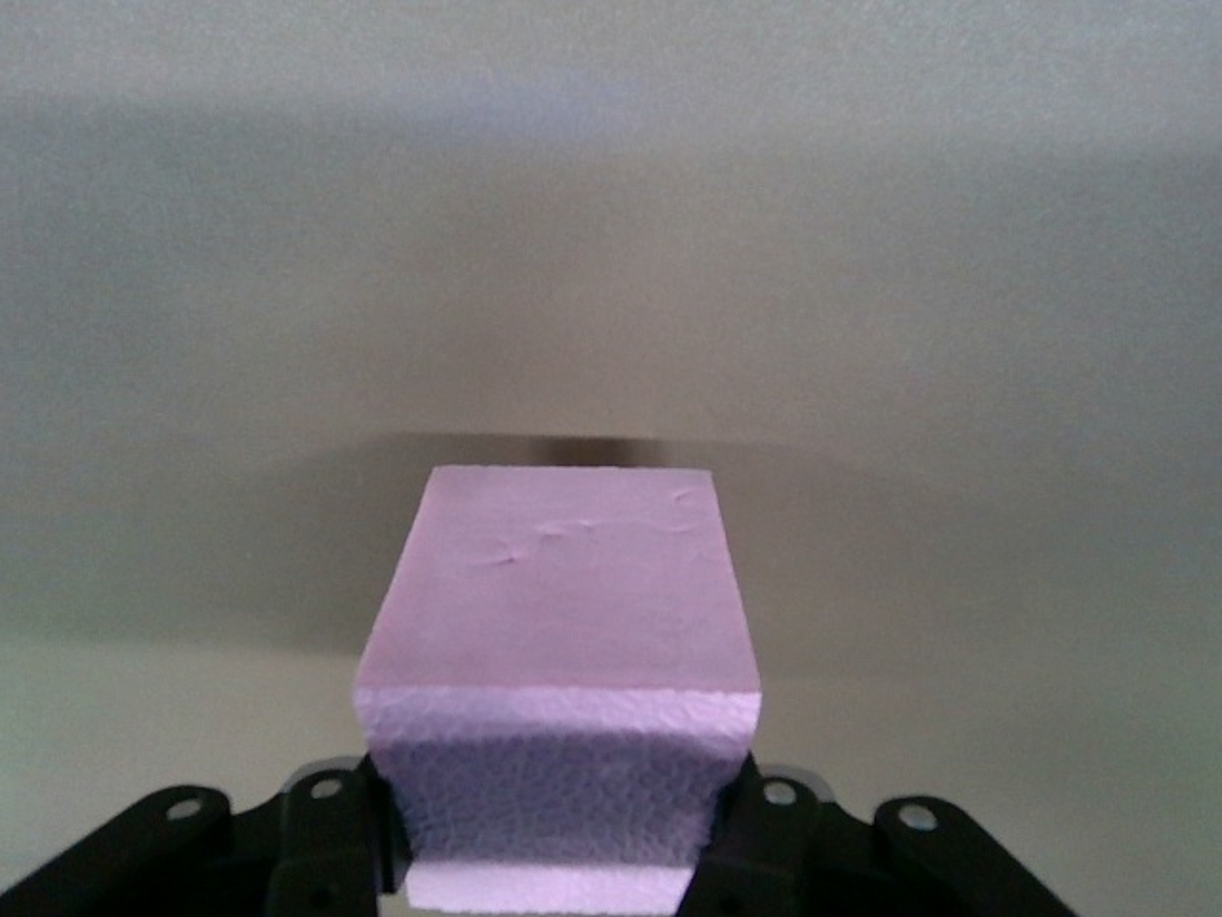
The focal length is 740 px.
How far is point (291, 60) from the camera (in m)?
0.14
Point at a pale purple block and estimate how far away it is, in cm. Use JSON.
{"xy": [558, 692], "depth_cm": 10.5}
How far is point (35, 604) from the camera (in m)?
0.21
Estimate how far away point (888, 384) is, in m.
0.17
